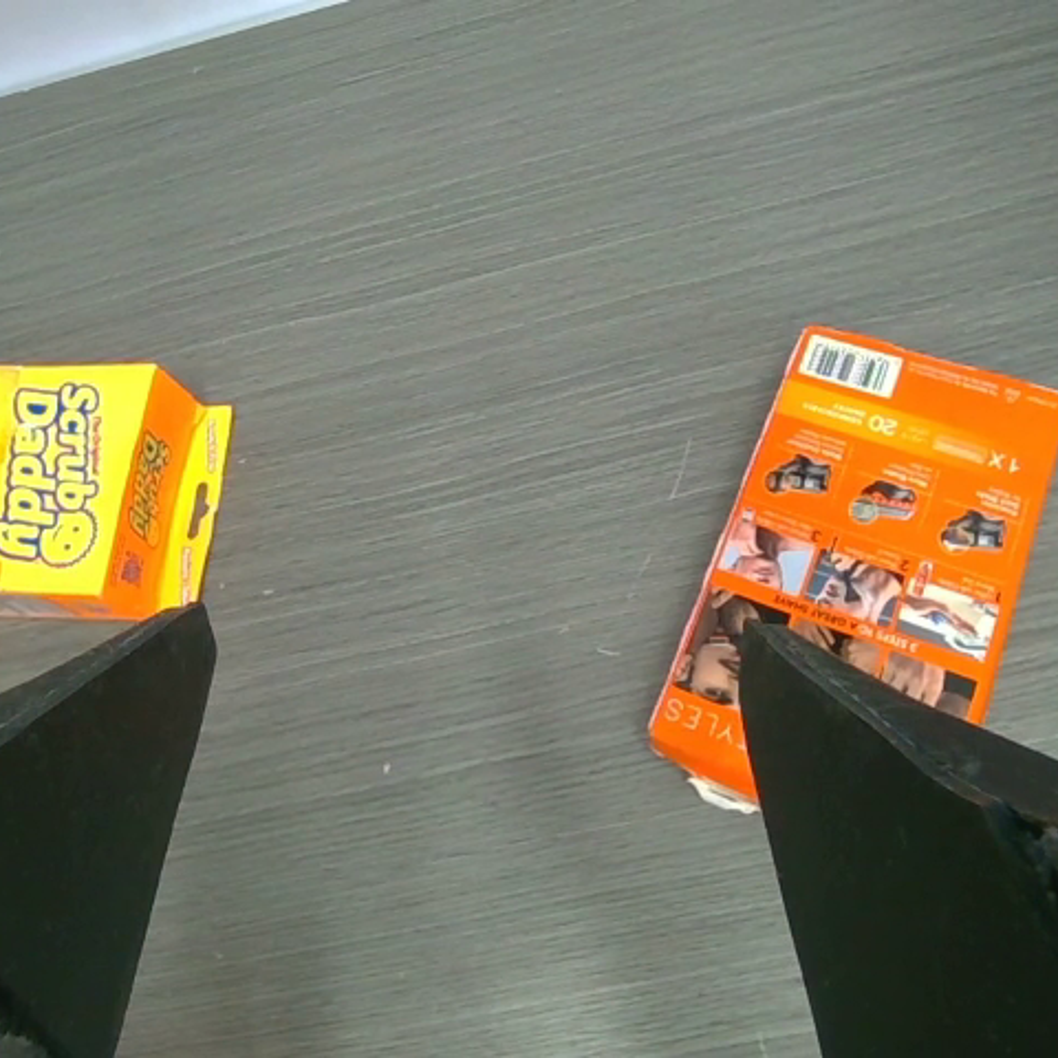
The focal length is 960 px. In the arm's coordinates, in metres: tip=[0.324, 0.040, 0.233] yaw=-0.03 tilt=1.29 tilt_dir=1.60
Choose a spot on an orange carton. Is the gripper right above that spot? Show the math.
Orange carton: pixel (876, 541)
Spot straight below the gripper: (599, 811)
Error right in the picture ≈ 0.105 m
Error up in the picture ≈ 0.089 m
Picture right, in the arm's axes = (cos(yaw), sin(yaw)) = (cos(-0.03), sin(-0.03)) = (1.000, -0.030)
Picture up, in the arm's axes = (-sin(yaw), cos(yaw)) = (0.030, 1.000)
Move = error right × picture right + error up × picture up = 0.105 × (1.000, -0.030) + 0.089 × (0.030, 1.000) = (0.108, 0.086) m
New position = tip + move = (0.324, 0.040) + (0.108, 0.086) = (0.432, 0.126) m
Distance to move = √(0.108² + 0.086²) = 0.138 m
Lined up (within 0.02 m)? 0.138 ≥ 0.02, so no
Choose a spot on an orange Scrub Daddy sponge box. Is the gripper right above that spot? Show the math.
Orange Scrub Daddy sponge box: pixel (38, 479)
Spot straight below the gripper: (599, 811)
Error right in the picture ≈ -0.221 m
Error up in the picture ≈ 0.130 m
Picture right, in the arm's axes = (cos(yaw), sin(yaw)) = (cos(-0.03), sin(-0.03)) = (1.000, -0.030)
Picture up, in the arm's axes = (-sin(yaw), cos(yaw)) = (0.030, 1.000)
Move = error right × picture right + error up × picture up = -0.221 × (1.000, -0.030) + 0.130 × (0.030, 1.000) = (-0.217, 0.137) m
New position = tip + move = (0.324, 0.040) + (-0.217, 0.137) = (0.107, 0.177) m
Distance to move = √((-0.217)² + 0.137²) = 0.257 m
Lined up (within 0.02 m)? 0.257 ≥ 0.02, so no
